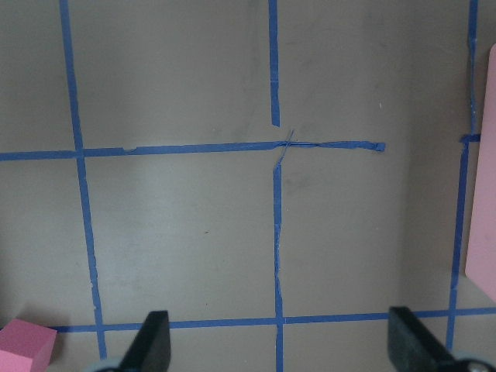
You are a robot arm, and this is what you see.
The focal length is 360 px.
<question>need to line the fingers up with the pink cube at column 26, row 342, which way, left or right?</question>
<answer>Left.</answer>
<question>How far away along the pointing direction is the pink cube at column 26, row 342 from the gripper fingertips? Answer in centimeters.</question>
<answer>~27.1 centimeters.</answer>
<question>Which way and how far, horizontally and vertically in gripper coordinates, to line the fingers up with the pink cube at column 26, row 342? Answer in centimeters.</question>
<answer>Left 29.5 centimeters, then down 16.8 centimeters.</answer>
